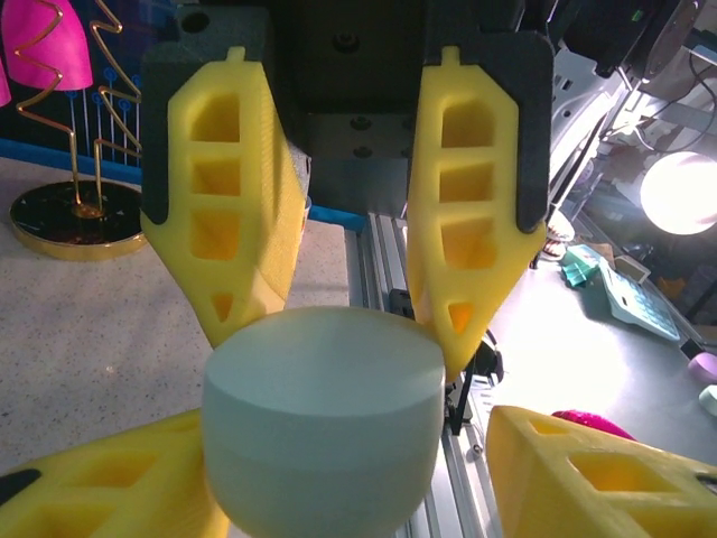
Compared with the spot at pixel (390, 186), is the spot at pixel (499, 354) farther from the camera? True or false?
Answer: false
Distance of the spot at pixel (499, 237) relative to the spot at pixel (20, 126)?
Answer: 31.6 inches
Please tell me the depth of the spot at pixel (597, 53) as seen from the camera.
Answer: 13.3 inches
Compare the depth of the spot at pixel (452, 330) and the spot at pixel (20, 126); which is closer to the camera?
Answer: the spot at pixel (452, 330)
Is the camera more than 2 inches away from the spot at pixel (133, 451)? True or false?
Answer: true
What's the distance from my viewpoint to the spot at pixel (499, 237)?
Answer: 3.4 inches
